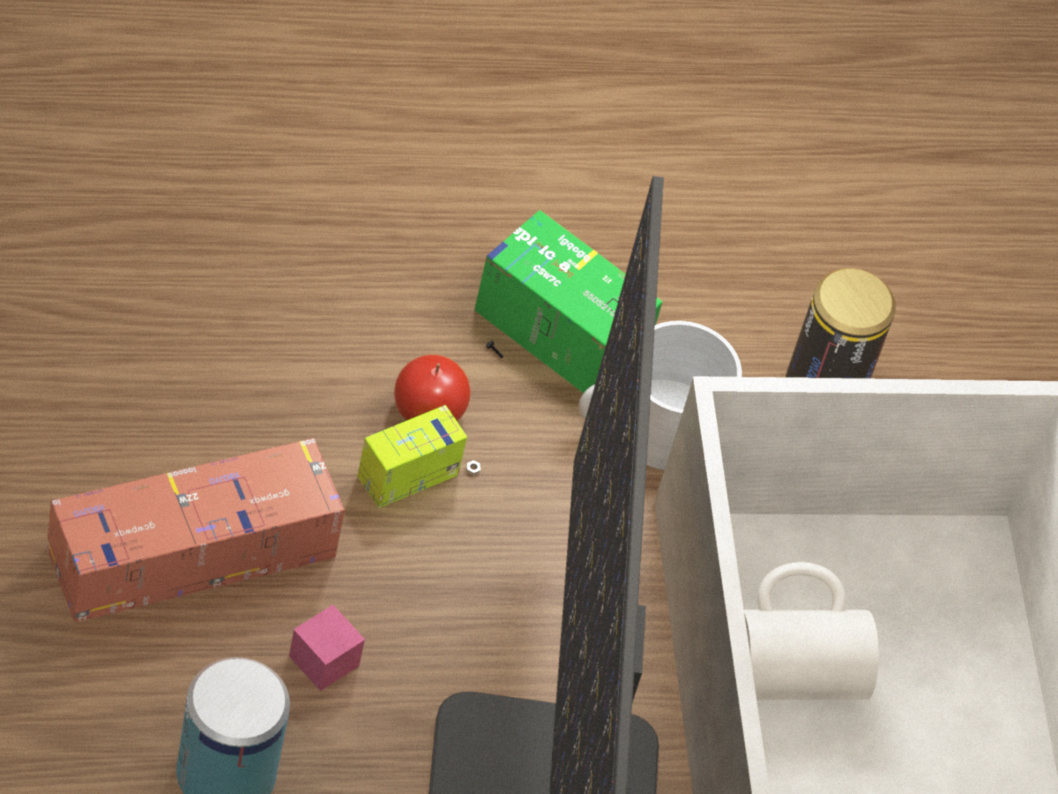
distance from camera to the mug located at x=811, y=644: 10 feet
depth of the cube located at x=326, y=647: 10 feet
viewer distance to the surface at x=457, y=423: 10 feet
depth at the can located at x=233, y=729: 9 feet
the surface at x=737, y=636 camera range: 9 feet
